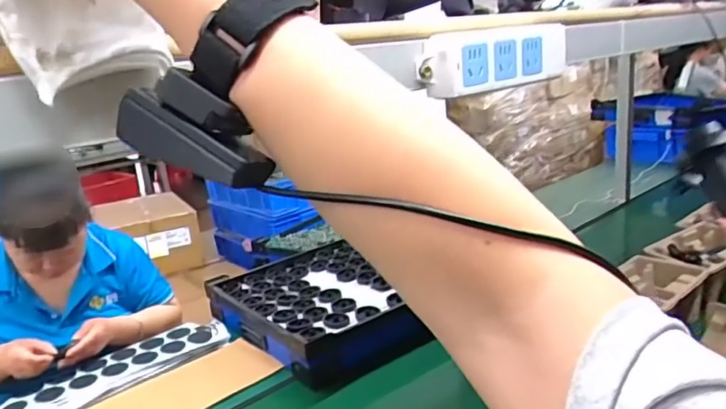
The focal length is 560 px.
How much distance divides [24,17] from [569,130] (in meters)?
2.431

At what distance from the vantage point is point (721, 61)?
2.179m

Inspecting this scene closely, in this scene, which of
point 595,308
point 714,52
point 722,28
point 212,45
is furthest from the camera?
point 714,52

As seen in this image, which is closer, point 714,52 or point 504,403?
point 504,403

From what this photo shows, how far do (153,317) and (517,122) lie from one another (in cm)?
171.0

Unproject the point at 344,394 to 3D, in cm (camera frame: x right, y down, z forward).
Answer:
(-3.2, 32.9, 97.8)

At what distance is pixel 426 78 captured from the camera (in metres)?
0.456

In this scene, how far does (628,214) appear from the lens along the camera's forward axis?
1617mm

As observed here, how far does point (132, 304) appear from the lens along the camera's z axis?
4.136ft

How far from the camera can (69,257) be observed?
1.118 metres

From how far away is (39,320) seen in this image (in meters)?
1.145

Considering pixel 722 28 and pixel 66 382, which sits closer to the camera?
pixel 722 28

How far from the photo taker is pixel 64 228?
3.368 feet

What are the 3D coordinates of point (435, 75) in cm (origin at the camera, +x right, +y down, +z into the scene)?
(5.8, -10.3, 45.3)

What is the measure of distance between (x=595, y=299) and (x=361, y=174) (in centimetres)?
9.9

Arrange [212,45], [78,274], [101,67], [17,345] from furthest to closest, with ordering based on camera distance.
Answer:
1. [78,274]
2. [17,345]
3. [101,67]
4. [212,45]

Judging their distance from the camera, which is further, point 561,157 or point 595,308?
point 561,157

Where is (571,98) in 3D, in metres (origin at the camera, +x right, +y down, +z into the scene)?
(0.887, -0.451, 2.405)

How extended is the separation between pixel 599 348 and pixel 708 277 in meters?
1.006

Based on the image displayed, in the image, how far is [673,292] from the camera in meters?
0.991

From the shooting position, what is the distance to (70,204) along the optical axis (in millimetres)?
1013

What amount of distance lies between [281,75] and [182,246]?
2098 millimetres

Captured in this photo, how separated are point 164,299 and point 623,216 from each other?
1261mm
